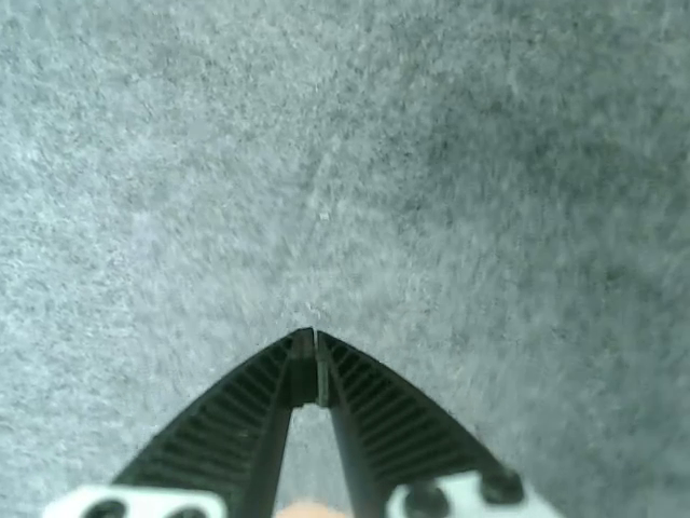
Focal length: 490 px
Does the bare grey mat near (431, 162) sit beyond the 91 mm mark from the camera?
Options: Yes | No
Yes
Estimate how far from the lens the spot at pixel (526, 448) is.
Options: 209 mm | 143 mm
209 mm
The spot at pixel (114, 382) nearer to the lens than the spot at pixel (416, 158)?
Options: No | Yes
No
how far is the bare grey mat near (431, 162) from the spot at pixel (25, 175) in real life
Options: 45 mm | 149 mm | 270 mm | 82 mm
149 mm
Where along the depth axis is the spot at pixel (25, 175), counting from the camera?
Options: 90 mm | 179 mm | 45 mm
179 mm
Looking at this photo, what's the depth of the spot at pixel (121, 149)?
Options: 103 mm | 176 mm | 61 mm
176 mm
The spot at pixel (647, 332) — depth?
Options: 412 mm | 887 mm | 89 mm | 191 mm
191 mm
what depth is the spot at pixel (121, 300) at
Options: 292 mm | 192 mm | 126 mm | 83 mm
192 mm
